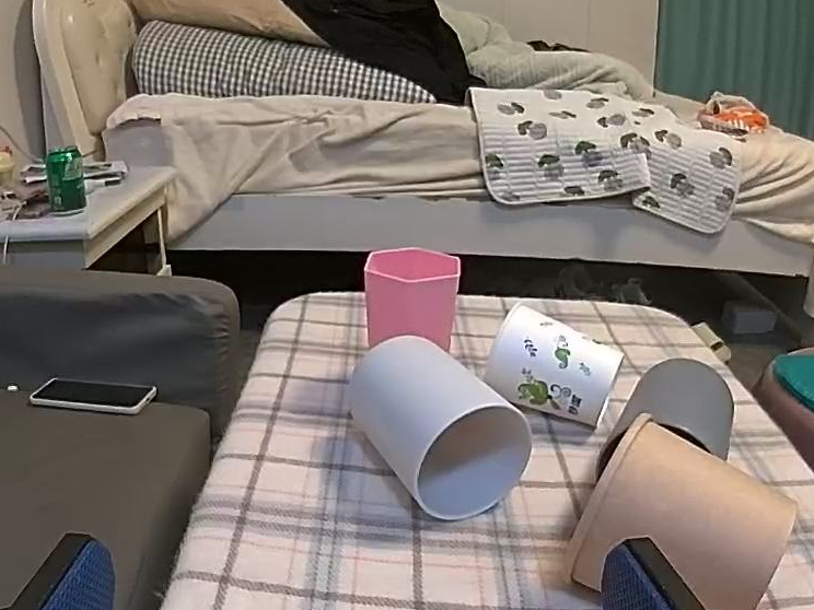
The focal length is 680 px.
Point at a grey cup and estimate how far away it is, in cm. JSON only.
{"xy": [681, 405], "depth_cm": 33.3}
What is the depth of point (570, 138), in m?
1.425
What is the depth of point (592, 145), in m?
1.417
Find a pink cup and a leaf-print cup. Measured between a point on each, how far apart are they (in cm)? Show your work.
Pink cup: at (408, 294), depth ≈ 42.0 cm
Leaf-print cup: at (550, 365), depth ≈ 41.7 cm
Difference across the image ≈ 10.1 cm
Depth difference = 42.0 - 41.7 = 0.3 cm
Straight-line distance = √(difference across the image² + depth difference²) = √(10.1² + 0.3²) = 10.1 cm
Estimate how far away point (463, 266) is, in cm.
183.9
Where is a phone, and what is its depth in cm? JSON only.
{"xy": [91, 394], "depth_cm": 83.0}
